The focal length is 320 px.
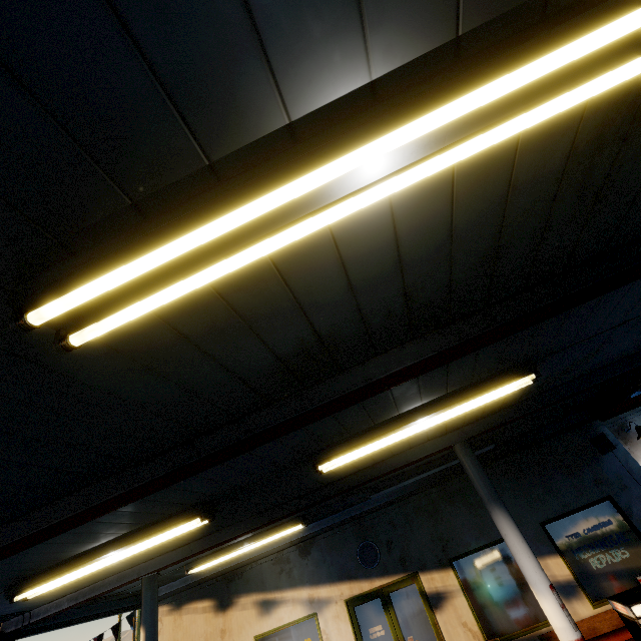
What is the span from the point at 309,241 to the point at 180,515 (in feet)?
14.4

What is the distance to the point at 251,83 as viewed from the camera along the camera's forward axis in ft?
3.44

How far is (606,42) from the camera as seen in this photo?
1085mm

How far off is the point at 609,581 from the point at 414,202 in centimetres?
974

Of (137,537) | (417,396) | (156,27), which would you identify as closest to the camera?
(156,27)

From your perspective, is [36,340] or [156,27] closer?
[156,27]

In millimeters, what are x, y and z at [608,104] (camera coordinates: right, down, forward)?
(1371, -1028, 1526)

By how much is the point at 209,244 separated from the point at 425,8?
109 centimetres

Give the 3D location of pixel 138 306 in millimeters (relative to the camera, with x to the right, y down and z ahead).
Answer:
(-755, -56, 1331)

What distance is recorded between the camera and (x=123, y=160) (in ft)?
3.61

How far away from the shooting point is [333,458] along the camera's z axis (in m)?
4.18

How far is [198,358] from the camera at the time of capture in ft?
6.61

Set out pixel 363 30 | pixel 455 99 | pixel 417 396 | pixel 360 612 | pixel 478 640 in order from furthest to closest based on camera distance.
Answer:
pixel 360 612, pixel 478 640, pixel 417 396, pixel 455 99, pixel 363 30

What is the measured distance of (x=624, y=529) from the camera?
23.2ft

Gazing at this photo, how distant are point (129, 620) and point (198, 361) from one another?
34.9 feet

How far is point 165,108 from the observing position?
1029 mm

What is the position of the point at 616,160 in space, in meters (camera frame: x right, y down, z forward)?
(1.69, -0.91, 1.83)

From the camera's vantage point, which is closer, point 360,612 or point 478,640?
point 478,640

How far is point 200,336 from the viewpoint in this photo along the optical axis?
1871 millimetres

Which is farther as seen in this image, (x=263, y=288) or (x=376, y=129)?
(x=263, y=288)

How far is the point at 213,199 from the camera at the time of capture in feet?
3.86

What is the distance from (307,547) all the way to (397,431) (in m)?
6.68

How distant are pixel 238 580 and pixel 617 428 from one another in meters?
11.1
